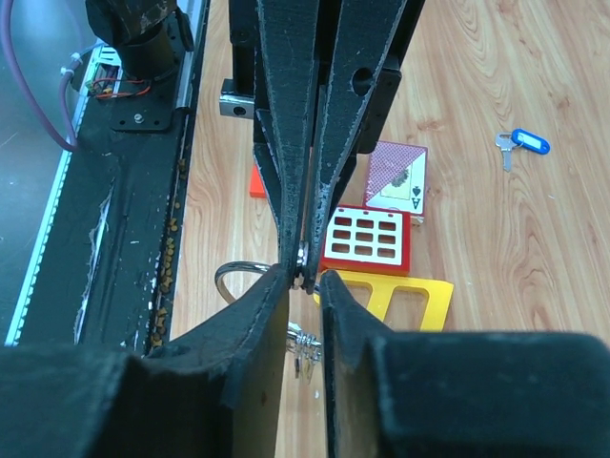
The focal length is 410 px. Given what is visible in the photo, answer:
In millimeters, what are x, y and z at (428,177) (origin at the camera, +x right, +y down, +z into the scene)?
(141, -58, 461)

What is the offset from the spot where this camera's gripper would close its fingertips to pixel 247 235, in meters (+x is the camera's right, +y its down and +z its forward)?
(-0.060, -0.011, 0.283)

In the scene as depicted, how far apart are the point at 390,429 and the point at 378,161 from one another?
43.2 centimetres

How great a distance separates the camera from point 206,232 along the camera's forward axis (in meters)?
0.43

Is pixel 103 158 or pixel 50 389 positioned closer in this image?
pixel 50 389

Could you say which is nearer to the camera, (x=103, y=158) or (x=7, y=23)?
(x=7, y=23)

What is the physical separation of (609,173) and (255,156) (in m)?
0.47

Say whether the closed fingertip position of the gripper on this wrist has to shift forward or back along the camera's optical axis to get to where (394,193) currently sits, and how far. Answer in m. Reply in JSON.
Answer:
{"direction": "forward", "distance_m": 0.279}

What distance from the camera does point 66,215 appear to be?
1.442ft

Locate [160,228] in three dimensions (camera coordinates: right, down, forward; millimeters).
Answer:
(-152, 0, 437)

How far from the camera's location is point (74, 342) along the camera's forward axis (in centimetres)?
38.4

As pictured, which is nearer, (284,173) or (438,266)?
(284,173)

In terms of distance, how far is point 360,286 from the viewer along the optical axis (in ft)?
1.32

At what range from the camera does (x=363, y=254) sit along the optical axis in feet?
1.28

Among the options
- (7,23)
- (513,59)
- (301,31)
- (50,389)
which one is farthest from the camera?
(513,59)

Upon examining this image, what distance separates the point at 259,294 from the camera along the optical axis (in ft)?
0.38

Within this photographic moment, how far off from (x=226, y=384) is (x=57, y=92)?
0.57 m

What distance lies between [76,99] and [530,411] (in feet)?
1.93

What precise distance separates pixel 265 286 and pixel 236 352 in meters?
0.05

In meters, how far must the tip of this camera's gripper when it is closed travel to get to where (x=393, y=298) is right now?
0.27

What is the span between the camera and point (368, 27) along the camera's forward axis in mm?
132

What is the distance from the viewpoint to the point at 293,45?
0.443ft

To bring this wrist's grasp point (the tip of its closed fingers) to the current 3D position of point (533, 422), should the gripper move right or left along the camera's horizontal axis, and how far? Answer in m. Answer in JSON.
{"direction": "right", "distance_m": 0.017}

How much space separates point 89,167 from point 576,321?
0.54m

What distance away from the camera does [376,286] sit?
1.287 feet

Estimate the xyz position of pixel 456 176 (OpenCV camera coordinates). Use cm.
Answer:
(17.3, -5.9, 46.1)

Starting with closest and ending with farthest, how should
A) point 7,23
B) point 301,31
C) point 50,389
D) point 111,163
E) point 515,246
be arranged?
point 50,389, point 301,31, point 7,23, point 515,246, point 111,163
